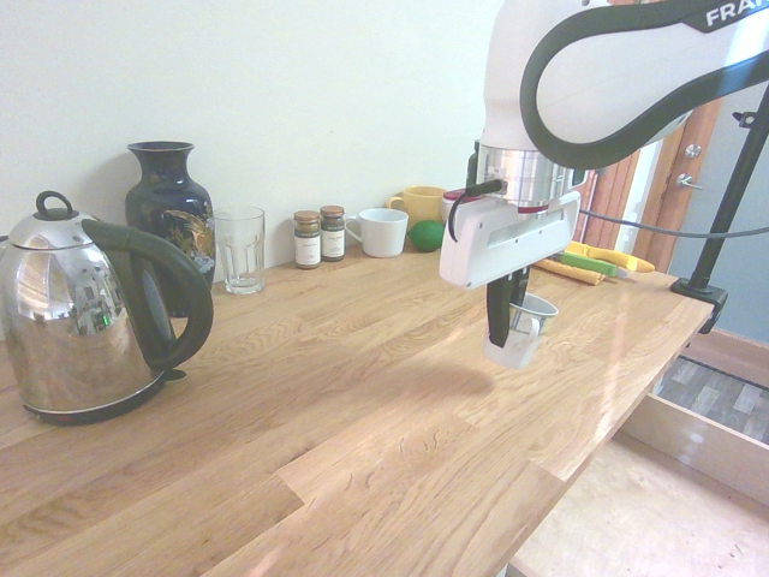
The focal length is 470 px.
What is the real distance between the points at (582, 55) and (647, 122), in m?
0.06
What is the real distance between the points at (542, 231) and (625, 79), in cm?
22.8
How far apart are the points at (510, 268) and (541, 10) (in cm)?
22.9
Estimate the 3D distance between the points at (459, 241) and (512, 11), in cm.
19.7
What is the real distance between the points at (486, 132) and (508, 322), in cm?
20.9
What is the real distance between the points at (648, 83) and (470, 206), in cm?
17.4
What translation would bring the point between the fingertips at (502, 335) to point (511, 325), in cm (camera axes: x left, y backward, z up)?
-0.7, 1.2, 1.4
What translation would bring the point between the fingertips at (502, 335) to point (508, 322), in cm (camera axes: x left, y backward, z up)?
-0.1, 2.2, 1.7
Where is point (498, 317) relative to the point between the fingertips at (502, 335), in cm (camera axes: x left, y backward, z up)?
1.1, 2.1, 2.3
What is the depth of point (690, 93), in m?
0.27
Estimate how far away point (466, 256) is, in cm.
42.7
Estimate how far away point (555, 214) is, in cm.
51.3
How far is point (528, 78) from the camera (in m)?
0.33
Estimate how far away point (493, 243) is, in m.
0.45
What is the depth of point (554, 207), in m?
0.51
